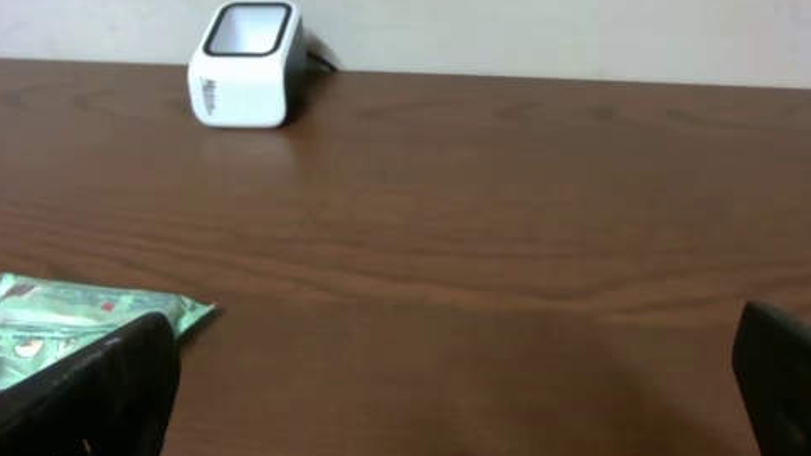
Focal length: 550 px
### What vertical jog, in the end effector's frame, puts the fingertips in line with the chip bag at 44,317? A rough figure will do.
It's 11 cm down.

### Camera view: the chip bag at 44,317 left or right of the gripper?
I'm going with left.

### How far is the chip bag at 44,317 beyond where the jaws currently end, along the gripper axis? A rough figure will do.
14 cm.

